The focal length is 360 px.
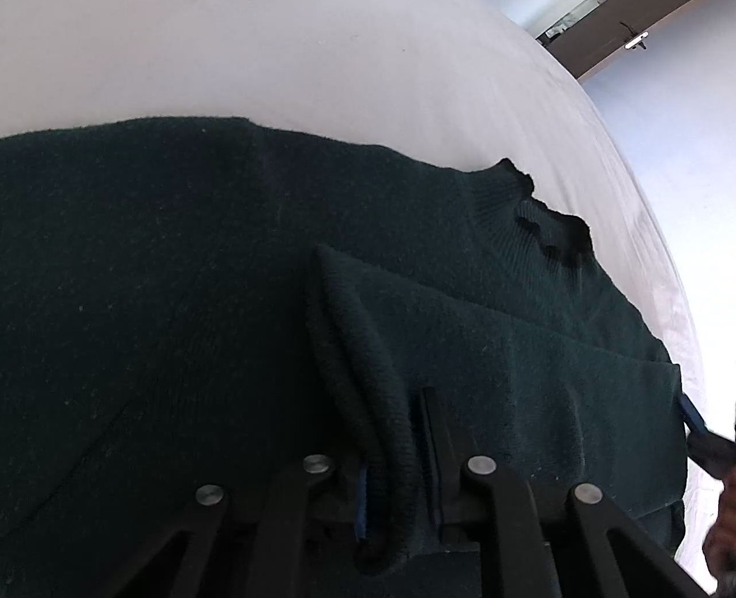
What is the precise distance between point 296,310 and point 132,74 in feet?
0.423

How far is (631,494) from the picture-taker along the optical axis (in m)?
0.174

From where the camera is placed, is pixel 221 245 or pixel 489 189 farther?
pixel 489 189

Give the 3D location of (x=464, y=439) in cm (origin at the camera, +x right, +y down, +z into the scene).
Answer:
(2.6, 3.8, 8.8)

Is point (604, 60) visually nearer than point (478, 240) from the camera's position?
No

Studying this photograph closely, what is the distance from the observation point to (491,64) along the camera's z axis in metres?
0.337

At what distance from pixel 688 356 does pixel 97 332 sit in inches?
23.33

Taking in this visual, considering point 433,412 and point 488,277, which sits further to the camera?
point 488,277

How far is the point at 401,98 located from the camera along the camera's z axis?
0.189 meters

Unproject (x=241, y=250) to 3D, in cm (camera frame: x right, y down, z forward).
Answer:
(-4.2, -1.6, 11.0)

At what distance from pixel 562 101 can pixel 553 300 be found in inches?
19.45

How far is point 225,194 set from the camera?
113 millimetres

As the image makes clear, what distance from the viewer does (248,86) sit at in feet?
0.438

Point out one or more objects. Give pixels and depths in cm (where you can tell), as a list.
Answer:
- white bed (223, 34): 13.9 cm
- collar (551, 218): 21.9 cm
- dark green knit sweater (136, 281): 8.8 cm
- door (644, 16)

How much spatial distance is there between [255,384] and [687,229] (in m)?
1.681

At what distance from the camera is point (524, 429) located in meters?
0.143

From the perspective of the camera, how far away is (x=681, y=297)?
410 mm

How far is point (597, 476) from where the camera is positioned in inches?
6.38
